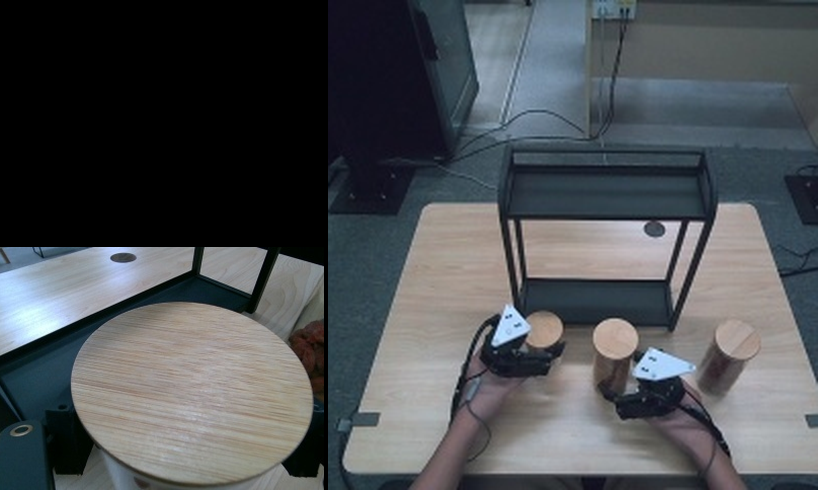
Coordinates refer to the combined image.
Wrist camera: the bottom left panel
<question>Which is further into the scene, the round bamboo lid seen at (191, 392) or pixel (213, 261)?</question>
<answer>Pixel (213, 261).</answer>
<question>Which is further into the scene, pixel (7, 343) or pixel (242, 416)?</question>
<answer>Pixel (7, 343).</answer>
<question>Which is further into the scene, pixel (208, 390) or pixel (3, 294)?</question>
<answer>Pixel (3, 294).</answer>
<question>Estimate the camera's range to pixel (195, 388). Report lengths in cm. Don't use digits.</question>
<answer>Seven centimetres.</answer>
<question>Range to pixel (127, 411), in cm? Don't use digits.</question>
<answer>Six centimetres.</answer>
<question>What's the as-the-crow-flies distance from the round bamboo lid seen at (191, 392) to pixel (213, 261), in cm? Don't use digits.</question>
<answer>Forty-one centimetres.</answer>
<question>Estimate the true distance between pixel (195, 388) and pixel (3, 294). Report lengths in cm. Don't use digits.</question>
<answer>Thirty-four centimetres.</answer>
